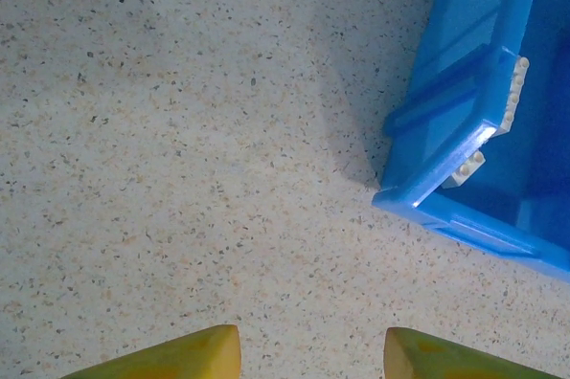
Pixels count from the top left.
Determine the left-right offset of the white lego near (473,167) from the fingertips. 0.117 m right.
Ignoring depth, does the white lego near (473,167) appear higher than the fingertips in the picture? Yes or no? Yes.
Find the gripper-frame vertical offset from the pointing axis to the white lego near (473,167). 0.022 m down.
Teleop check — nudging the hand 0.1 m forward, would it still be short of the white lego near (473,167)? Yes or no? Yes.
